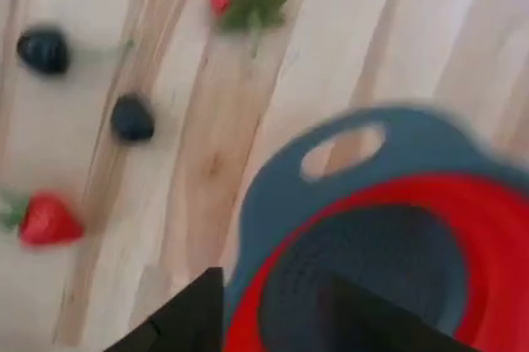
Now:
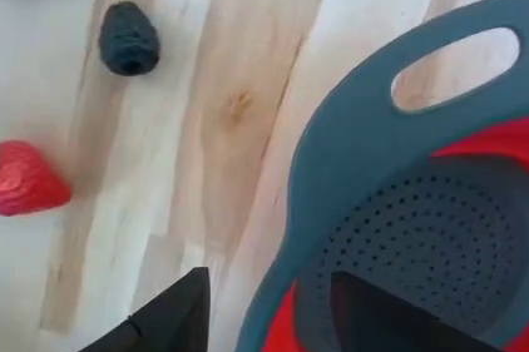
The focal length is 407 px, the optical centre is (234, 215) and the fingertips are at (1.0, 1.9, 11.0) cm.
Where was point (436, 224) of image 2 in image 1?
[359, 256]
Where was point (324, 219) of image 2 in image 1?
[264, 247]
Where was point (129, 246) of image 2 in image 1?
[127, 275]
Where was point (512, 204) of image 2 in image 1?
[421, 241]
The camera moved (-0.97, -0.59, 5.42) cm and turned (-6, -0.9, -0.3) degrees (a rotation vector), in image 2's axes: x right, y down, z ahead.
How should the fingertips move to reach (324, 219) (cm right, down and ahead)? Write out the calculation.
Match in image 1: (264, 247)
Lens distortion: small
Corrected for the turn = (264, 247) rotated by (6, 0.9, 0.3) degrees = (270, 204)
Disparity in x = 270 - 324 = -54 px
Pixels from centre = 270 - 234 = 36 px
Depth = (focal length × move right - pixels from centre × move ahead) / disparity = (407 × (-0.97) - 36 × 5.42) / (-54) = (-394.79 - 195.12) / (-54) = -589.91 / (-54) = 10.9 cm
Right of the camera = (x - centre x) × depth / focal length = (324 - 234) × 10.9 / 407 = 2.4 cm
Down from the camera = (y - centre y) × depth / focal length = (219 - 215) × 10.9 / 407 = 0.1 cm
From the fingertips = (right, down, depth) - fingertips = (2.4, 0.1, 10.9) - (1.0, 1.9, 11.0) = (1.4, -1.8, -0.1) cm
Between the fingers? maybe
